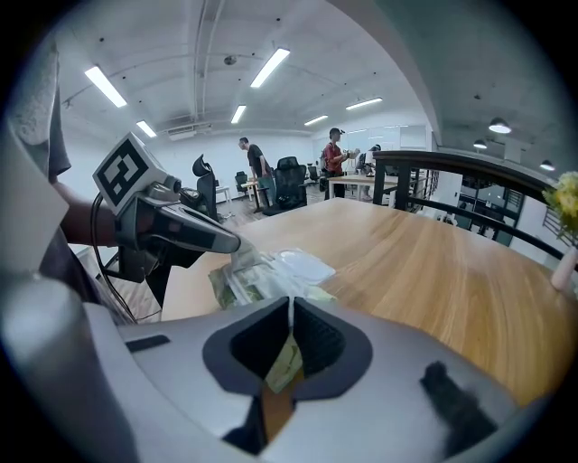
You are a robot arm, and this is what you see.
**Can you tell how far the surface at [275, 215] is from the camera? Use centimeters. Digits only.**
57

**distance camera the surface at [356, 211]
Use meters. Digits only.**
0.53

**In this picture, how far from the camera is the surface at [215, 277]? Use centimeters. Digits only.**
16

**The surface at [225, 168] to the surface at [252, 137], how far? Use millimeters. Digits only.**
1601

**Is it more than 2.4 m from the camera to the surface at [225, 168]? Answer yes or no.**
yes

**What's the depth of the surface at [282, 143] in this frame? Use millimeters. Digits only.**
5164

